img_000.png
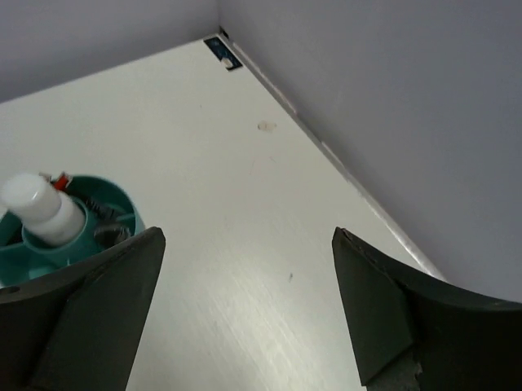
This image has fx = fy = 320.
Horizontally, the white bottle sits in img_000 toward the left.
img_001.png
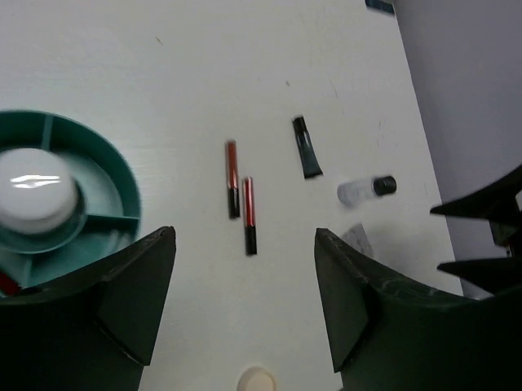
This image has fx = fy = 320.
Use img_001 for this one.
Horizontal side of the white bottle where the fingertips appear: left
